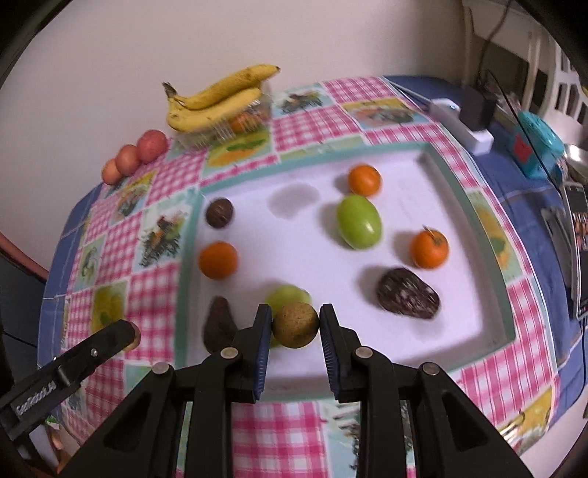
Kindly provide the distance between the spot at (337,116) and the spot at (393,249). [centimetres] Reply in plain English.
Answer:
roughly 24.1 cm
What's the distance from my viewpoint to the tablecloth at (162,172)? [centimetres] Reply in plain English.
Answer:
Roughly 36.3 cm from the viewpoint.
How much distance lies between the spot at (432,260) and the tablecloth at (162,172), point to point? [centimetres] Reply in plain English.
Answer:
Roughly 44.8 cm in a straight line.
